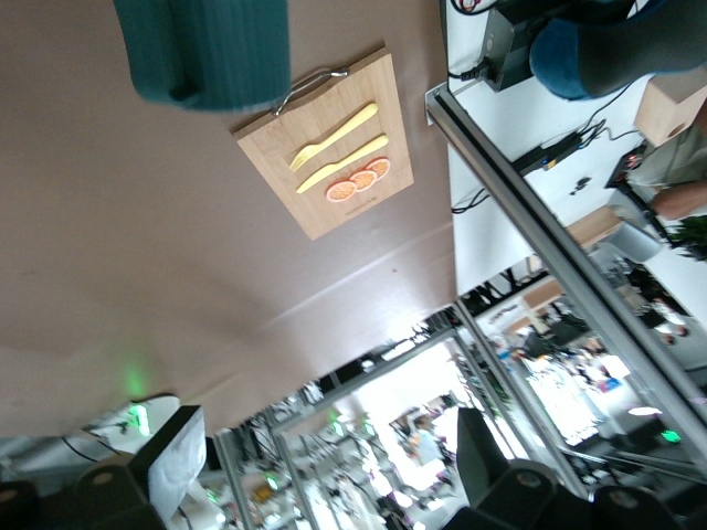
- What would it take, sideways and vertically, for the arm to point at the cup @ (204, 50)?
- left: 6.6 centimetres / up: 16.7 centimetres
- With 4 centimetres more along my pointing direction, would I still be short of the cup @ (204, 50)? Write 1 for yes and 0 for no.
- 1
